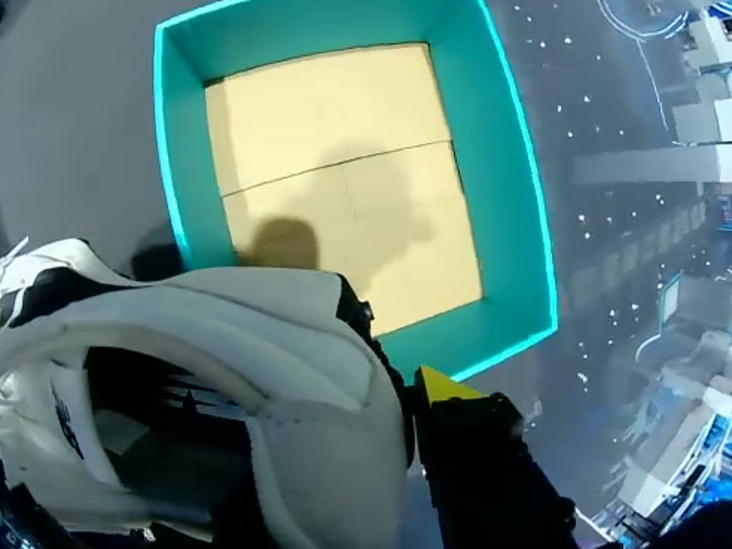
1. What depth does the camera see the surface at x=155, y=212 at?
About 0.311 m
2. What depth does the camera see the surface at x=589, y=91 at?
About 0.389 m
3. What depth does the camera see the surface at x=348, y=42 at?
About 0.295 m
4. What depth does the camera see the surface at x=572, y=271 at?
About 0.441 m
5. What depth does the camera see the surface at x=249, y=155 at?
About 0.319 m
